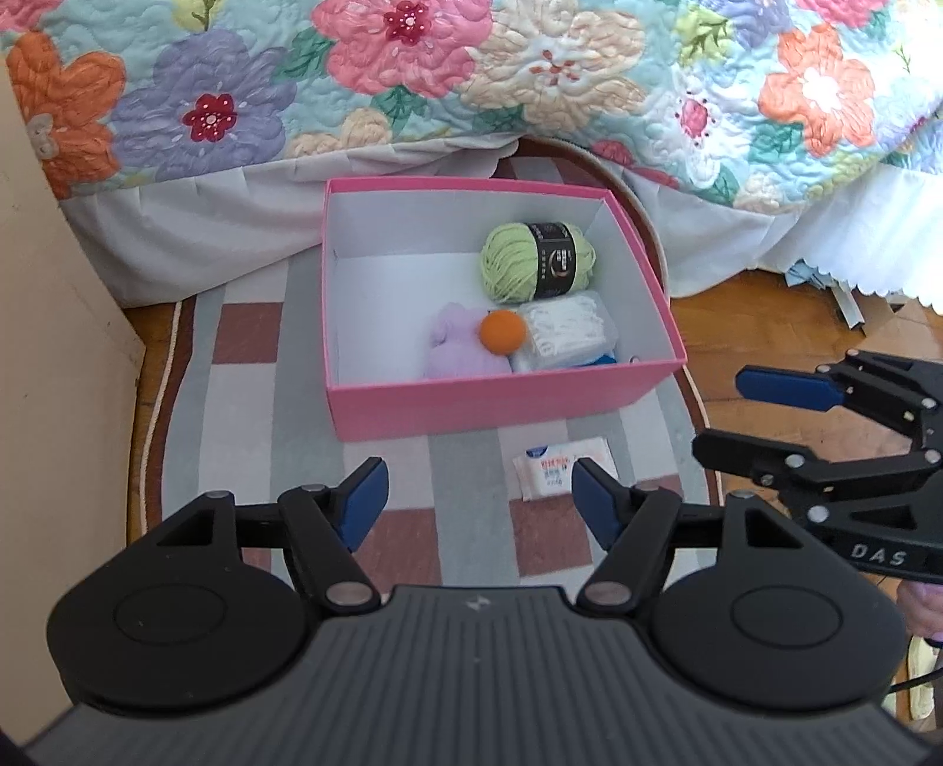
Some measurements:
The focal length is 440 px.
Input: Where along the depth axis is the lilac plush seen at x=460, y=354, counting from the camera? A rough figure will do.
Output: 38 cm
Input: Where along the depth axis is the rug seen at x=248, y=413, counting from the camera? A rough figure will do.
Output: 35 cm
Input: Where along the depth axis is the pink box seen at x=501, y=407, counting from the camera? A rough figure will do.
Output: 34 cm
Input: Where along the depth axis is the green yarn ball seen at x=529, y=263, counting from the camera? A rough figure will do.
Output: 40 cm
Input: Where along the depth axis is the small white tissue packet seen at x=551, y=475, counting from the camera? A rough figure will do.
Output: 36 cm
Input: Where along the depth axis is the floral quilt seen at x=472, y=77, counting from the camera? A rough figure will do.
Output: 32 cm
